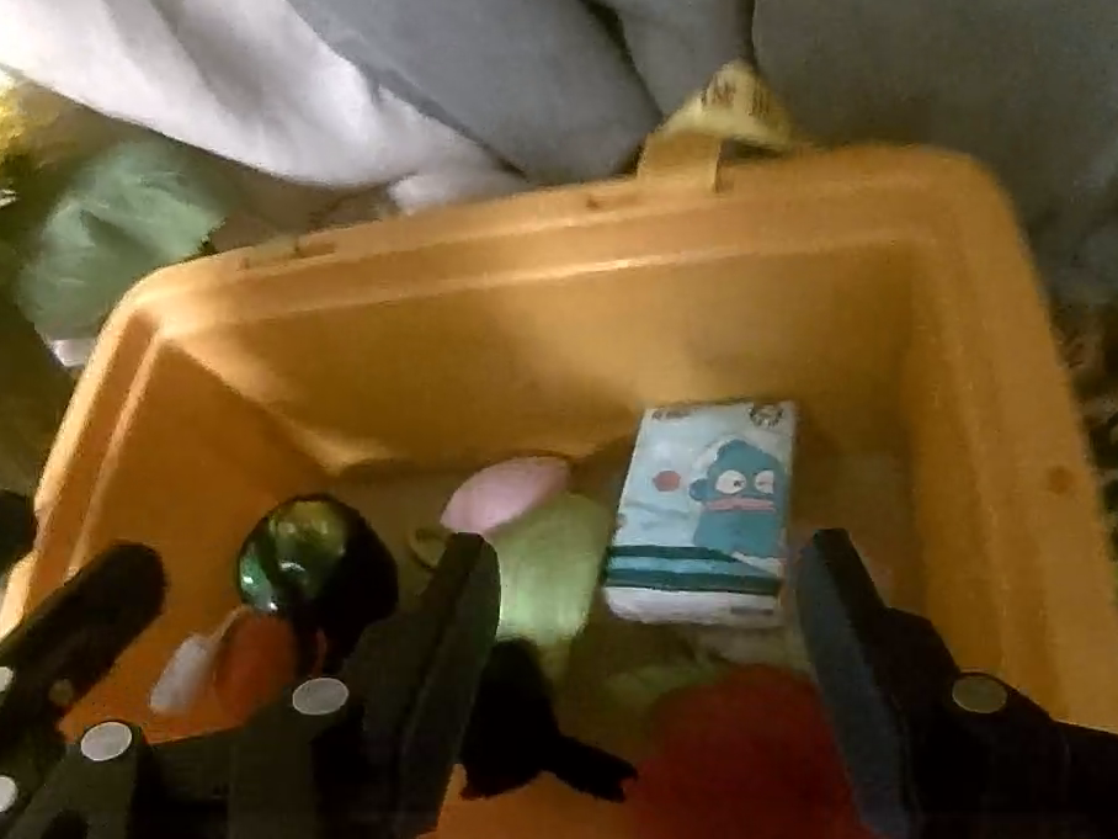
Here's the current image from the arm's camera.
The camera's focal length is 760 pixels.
(1) Find the distance between the red plush at (x=760, y=773) and the orange bin at (x=538, y=292).
(A) 147 millimetres
(B) 214 millimetres
Solution: (A) 147 millimetres
(2) Any idea how wide the light-blue cartoon packet is?
(A) 114 millimetres
(B) 76 millimetres
(C) 34 millimetres
(D) 51 millimetres
Solution: (D) 51 millimetres
(3) I need to know which is nearer the camera, the orange bin or the red plush at (x=760, y=773).
(A) the red plush
(B) the orange bin
Solution: (A) the red plush
(4) The light green plush at (x=557, y=582) is how far from the camera?
(A) 132 millimetres
(B) 339 millimetres
(C) 212 millimetres
(D) 542 millimetres
Solution: (C) 212 millimetres
